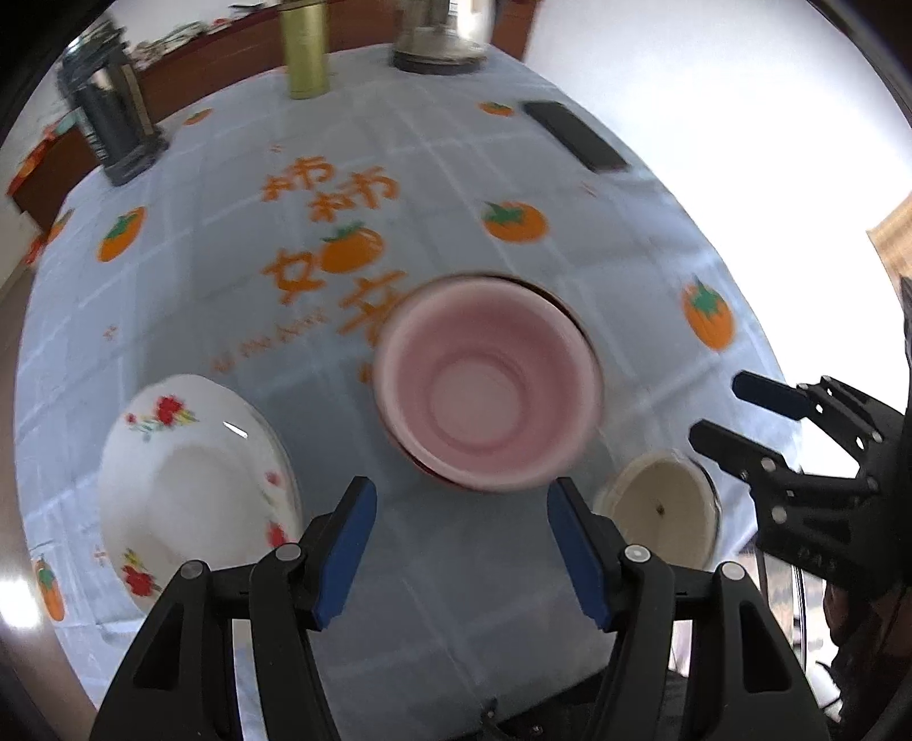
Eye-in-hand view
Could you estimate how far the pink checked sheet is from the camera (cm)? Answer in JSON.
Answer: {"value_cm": null}
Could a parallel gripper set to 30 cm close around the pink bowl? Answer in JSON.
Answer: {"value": true}
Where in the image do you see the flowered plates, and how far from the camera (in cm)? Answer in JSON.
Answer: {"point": [194, 484], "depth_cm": 18.4}
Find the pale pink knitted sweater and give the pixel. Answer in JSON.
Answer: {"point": null}
